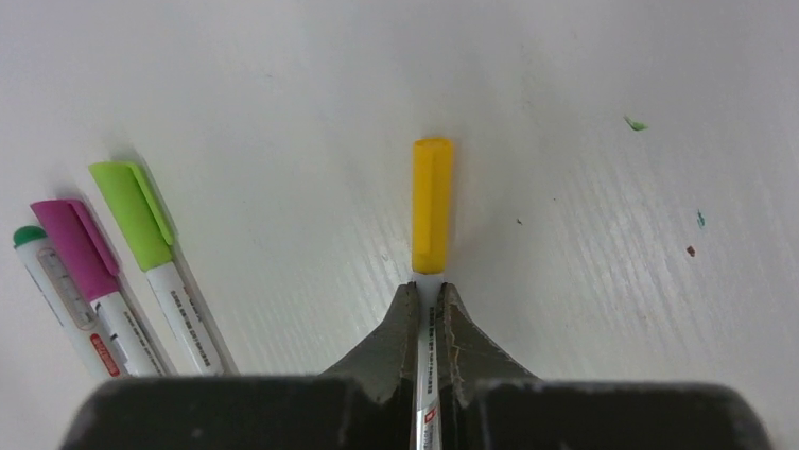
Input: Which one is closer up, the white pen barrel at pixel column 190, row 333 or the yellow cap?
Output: yellow cap
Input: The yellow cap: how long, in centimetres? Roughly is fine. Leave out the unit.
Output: 4
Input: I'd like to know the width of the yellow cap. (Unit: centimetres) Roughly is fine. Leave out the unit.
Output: 1
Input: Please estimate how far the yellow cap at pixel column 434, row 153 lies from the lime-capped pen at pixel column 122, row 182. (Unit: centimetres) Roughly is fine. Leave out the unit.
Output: 11
